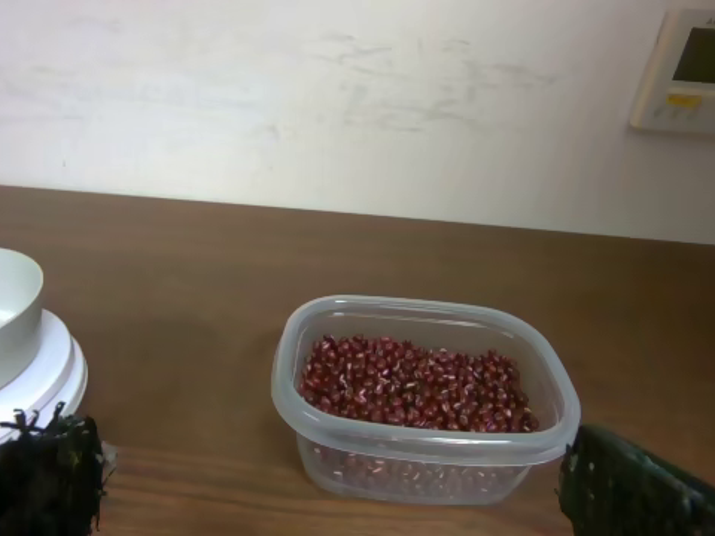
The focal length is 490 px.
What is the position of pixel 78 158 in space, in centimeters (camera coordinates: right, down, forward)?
(-35.1, -13.8, 59.2)

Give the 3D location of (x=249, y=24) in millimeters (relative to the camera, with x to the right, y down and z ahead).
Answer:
(-119, -269, 526)

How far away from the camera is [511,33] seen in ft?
1.760

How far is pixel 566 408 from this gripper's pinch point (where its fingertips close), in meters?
0.195

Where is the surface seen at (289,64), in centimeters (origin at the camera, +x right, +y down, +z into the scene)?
(-7.8, -23.2, 54.7)

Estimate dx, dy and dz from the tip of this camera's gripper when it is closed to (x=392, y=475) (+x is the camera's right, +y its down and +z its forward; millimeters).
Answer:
(22, 73, 157)

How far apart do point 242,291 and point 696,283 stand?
500 millimetres

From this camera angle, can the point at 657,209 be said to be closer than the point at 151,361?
No

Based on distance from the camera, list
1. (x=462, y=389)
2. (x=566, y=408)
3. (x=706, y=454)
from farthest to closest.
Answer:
1. (x=706, y=454)
2. (x=462, y=389)
3. (x=566, y=408)

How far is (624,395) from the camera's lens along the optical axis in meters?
0.375

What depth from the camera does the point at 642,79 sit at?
22.06 inches

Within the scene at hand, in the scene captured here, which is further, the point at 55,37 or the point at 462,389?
the point at 55,37

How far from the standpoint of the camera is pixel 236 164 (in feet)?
1.970

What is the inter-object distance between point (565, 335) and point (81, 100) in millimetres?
589

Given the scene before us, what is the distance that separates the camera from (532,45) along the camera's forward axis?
543mm

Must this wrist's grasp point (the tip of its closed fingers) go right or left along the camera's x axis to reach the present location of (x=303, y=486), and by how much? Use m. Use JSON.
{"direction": "left", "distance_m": 0.028}

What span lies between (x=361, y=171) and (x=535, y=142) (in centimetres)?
21.5

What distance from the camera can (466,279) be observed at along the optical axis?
20.16 inches

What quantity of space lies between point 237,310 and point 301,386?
16.3cm

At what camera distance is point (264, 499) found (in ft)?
0.880

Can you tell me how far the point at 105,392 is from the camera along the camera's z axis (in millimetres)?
324

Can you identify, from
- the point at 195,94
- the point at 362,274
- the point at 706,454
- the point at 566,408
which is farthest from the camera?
the point at 195,94

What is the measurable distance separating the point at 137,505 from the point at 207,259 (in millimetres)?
276

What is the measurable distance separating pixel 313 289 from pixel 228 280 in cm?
8.2

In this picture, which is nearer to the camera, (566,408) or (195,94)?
(566,408)

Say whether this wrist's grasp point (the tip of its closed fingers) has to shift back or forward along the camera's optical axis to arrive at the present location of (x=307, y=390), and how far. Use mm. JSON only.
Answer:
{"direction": "forward", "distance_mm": 186}

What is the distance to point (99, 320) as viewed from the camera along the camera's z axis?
1.275 ft
